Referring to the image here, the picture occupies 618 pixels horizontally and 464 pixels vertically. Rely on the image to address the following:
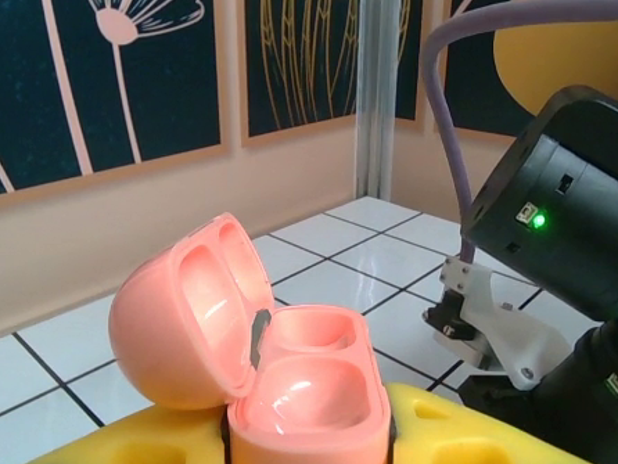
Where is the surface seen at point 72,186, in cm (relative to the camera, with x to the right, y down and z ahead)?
(-22.5, -4.4, 51.7)

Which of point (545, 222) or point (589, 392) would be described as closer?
point (545, 222)

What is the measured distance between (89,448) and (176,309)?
23 millimetres

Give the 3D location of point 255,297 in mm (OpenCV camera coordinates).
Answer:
(-10, 13, 106)

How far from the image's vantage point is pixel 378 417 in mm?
71

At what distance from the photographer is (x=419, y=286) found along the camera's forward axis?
0.554 metres

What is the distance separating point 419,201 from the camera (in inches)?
32.11

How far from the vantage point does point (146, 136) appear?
560mm

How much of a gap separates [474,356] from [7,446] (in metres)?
0.299

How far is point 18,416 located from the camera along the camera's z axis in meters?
0.380

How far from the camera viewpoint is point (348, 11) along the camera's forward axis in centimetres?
73.1

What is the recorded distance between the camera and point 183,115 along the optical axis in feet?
1.927

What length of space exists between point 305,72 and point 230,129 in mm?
139

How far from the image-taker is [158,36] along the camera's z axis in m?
0.539

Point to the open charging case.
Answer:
[308, 432]

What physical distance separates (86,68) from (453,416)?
0.507 metres

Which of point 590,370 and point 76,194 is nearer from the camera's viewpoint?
point 590,370

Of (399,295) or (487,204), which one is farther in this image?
(399,295)
